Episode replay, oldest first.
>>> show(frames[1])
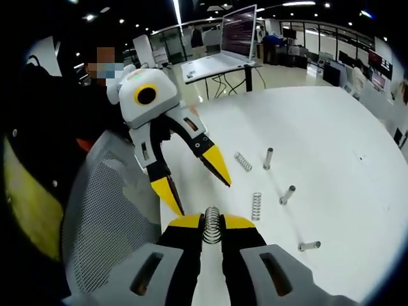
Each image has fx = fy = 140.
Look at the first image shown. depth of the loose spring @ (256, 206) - 23 cm
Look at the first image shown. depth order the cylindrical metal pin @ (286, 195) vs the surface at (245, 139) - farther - the surface at (245, 139)
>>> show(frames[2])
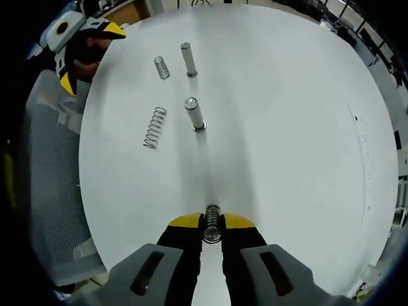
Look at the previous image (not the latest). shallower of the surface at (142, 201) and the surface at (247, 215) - the surface at (247, 215)
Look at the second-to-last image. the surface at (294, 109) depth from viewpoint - 41 cm
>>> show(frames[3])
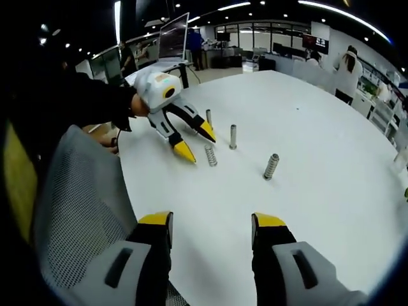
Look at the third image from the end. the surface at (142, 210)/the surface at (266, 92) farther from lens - the surface at (266, 92)
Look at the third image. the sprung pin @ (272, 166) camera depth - 21 cm
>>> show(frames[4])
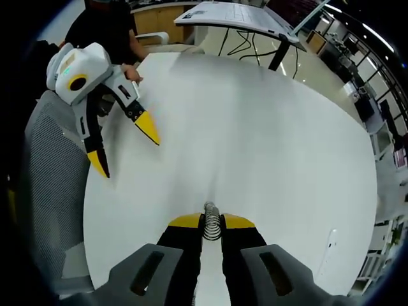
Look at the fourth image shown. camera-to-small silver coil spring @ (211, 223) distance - 10 cm
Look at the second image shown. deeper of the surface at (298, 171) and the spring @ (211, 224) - the surface at (298, 171)
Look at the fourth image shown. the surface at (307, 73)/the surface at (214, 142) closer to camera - the surface at (214, 142)
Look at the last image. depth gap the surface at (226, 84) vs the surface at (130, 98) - 13 cm
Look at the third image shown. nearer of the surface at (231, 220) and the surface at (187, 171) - the surface at (231, 220)
